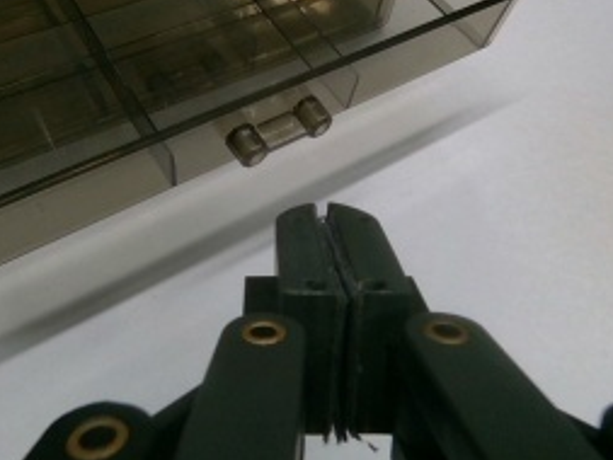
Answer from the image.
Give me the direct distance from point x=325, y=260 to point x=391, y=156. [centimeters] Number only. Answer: 15.2
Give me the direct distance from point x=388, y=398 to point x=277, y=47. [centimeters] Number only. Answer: 18.9
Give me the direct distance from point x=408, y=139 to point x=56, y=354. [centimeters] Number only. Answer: 16.9
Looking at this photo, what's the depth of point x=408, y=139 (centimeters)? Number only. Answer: 24.1
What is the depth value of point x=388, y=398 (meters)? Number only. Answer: 0.081
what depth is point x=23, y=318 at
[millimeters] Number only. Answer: 174
